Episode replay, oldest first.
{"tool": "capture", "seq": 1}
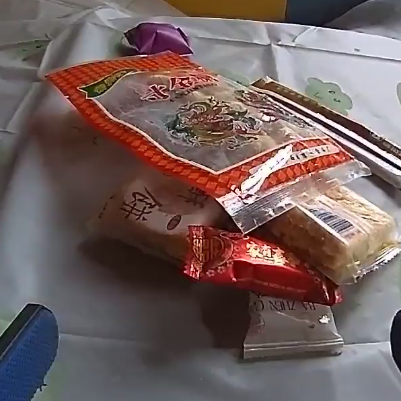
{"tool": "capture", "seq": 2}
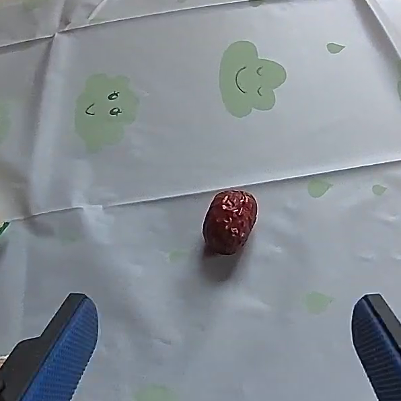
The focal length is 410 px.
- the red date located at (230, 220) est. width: 0.024 m.
